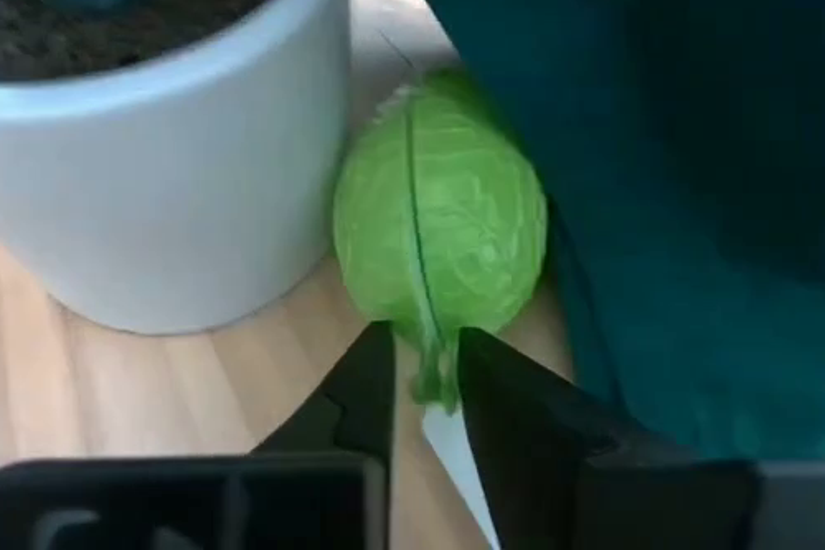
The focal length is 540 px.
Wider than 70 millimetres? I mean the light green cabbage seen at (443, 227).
no
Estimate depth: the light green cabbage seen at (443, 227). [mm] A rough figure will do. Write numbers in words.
one hundred eight millimetres
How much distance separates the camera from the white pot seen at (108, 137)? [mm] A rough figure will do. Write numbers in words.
eighty-two millimetres
